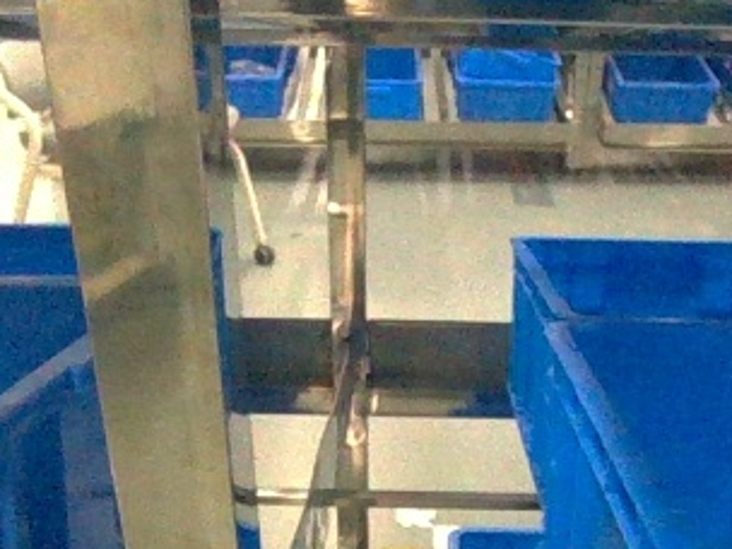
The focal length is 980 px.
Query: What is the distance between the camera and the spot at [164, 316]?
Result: 28.5cm
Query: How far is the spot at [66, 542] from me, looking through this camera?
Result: 52.2cm
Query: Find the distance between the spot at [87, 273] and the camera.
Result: 28.4cm
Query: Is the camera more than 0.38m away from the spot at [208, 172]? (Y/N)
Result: N
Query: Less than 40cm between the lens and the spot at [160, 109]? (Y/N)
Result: Y
